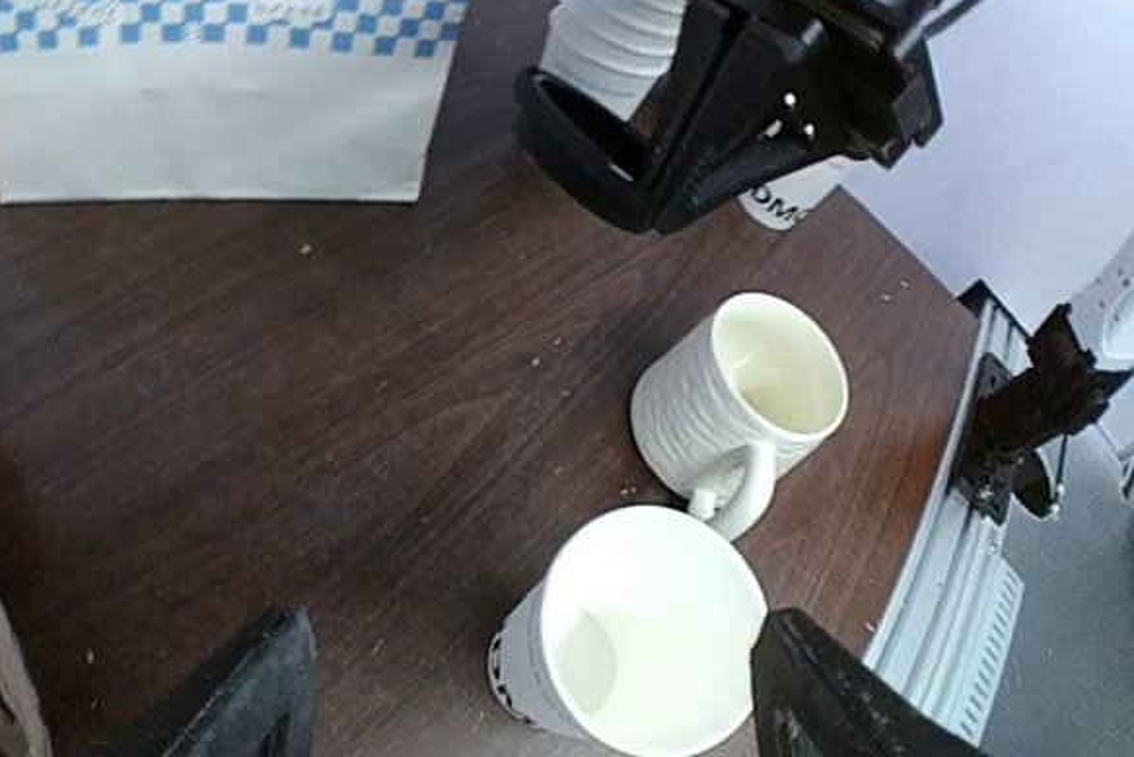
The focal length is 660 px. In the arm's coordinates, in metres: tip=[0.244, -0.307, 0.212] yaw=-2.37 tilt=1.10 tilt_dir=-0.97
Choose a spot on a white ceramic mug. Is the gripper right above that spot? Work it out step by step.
White ceramic mug: at (773, 386)
Spot straight below the gripper: (389, 698)
Gap right in the picture ~ 0.202 m
Gap up in the picture ~ 0.175 m
Picture right, in the arm's axes = (cos(yaw), sin(yaw)) = (cos(-2.37), sin(-2.37)) = (-0.717, -0.697)
Picture up, in the arm's axes = (-sin(yaw), cos(yaw)) = (0.697, -0.717)
Move = gap right * picture right + gap up * picture up = 0.202 * (-0.717, -0.697) + 0.175 * (0.697, -0.717) = (-0.023, -0.266) m
New position = tip + move = (0.244, -0.307) + (-0.023, -0.266) = (0.221, -0.573) m
Length of the move = sqrt((-0.023)**2 + (-0.266)**2) = 0.267 m
Lined up (within 0.02 m)? 0.267 >= 0.02, so no
